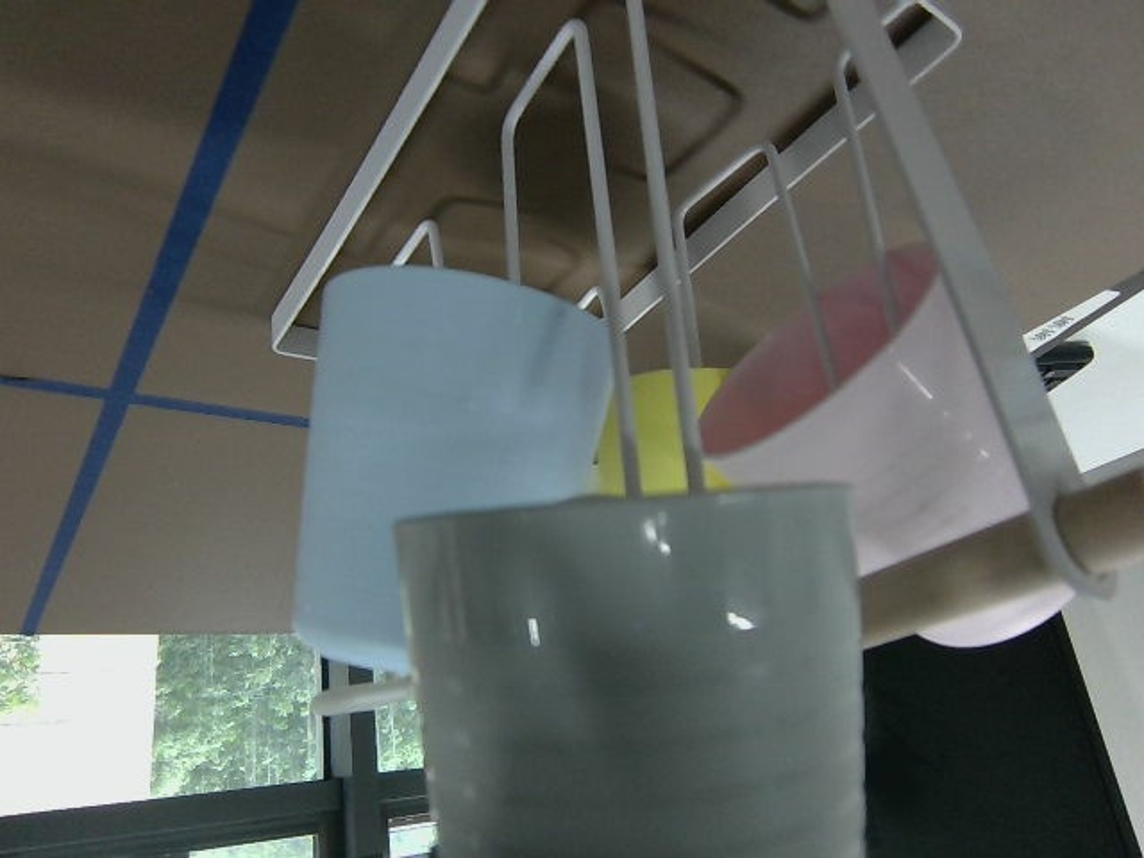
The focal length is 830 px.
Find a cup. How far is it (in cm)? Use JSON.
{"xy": [637, 669], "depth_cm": 11.6}
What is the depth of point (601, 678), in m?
0.117
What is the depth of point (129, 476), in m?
0.427
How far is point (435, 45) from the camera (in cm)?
22.3
